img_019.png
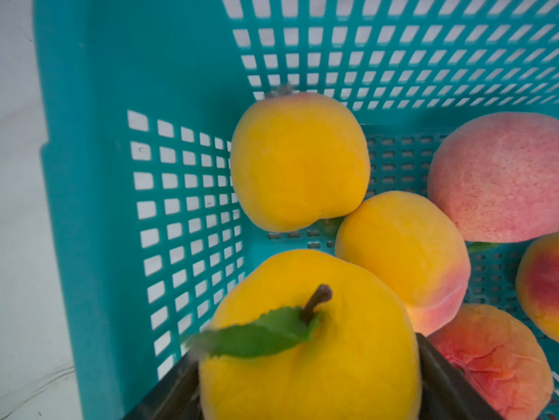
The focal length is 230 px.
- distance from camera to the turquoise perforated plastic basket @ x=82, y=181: 7.8 cm
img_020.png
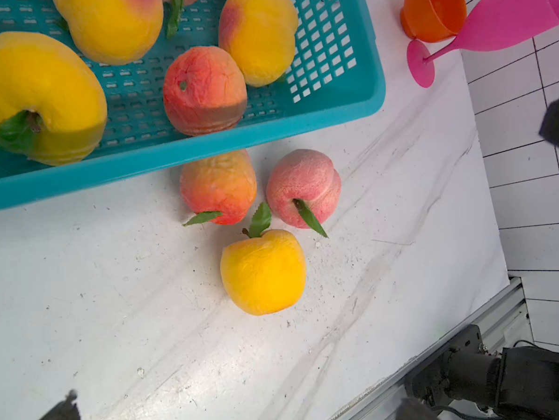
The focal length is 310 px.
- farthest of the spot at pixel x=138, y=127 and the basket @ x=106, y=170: the spot at pixel x=138, y=127
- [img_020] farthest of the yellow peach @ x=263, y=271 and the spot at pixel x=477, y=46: the spot at pixel x=477, y=46
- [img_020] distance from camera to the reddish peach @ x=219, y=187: 24.5 cm
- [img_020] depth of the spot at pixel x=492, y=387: 44.0 cm
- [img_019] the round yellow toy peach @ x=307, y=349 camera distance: 7.0 cm
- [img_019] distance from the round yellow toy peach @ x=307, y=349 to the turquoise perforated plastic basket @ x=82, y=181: 8.2 cm
